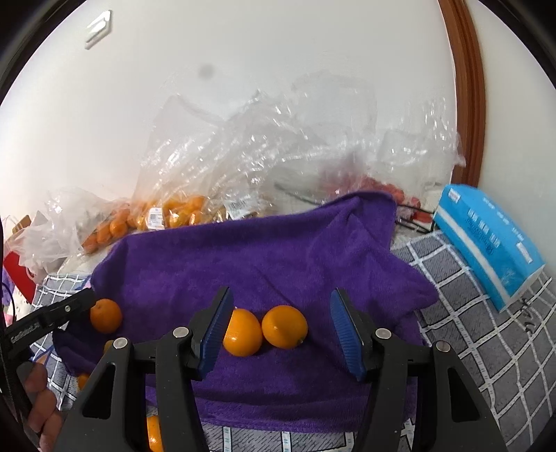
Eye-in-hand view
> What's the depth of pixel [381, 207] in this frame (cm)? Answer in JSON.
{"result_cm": 24.2}
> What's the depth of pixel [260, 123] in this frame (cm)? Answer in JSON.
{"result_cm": 24.9}
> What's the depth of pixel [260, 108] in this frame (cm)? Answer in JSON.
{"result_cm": 30.8}
